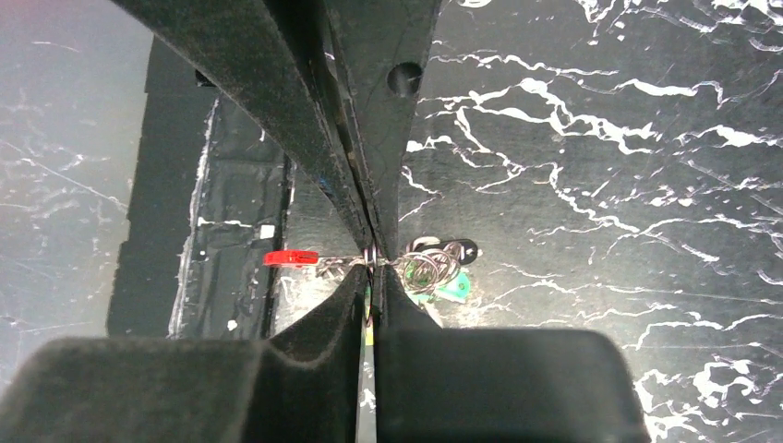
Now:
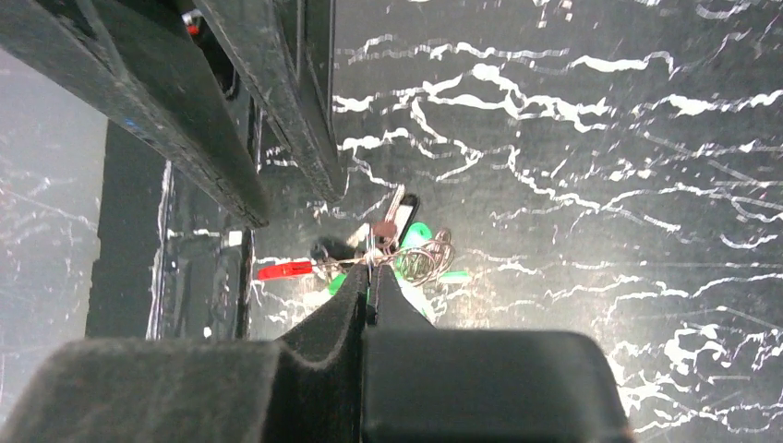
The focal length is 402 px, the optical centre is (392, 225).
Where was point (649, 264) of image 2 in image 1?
[684, 293]
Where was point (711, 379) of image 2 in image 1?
[739, 415]
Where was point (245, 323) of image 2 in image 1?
[270, 318]
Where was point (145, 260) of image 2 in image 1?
[174, 246]
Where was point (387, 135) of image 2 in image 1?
[430, 140]
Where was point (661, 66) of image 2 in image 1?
[710, 95]
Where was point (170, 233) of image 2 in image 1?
[201, 220]
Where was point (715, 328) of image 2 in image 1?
[747, 363]
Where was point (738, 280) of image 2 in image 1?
[773, 317]
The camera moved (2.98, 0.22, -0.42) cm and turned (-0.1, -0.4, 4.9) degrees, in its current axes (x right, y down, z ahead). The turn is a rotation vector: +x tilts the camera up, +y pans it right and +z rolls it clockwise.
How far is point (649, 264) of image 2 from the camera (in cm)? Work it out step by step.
In image 1: (684, 293)
Lens distortion: small
Corrected for the turn = (684, 293) rotated by (0.1, 0.4, -4.9) degrees = (693, 267)
Disparity in x = 693 - 649 = 44 px
Pixels from centre = 693 - 392 = 301 px
Depth = (focal length × move right - pixels from centre × move ahead) / disparity = (402 × 2.98 - 301 × (-0.42)) / 44 = (1197.96 - (-126.42)) / 44 = 1324.38 / 44 = 30.1 cm
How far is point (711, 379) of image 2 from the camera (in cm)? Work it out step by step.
In image 1: (739, 415)
Lens distortion: small
Corrected for the turn = (739, 415) rotated by (0.1, 0.4, -4.9) degrees = (759, 385)
Disparity in x = 759 - 711 = 48 px
Pixels from centre = 759 - 392 = 367 px
Depth = (focal length × move right - pixels from centre × move ahead) / disparity = (402 × 2.98 - 367 × (-0.42)) / 48 = (1197.96 - (-154.14)) / 48 = 1352.1 / 48 = 28.2 cm
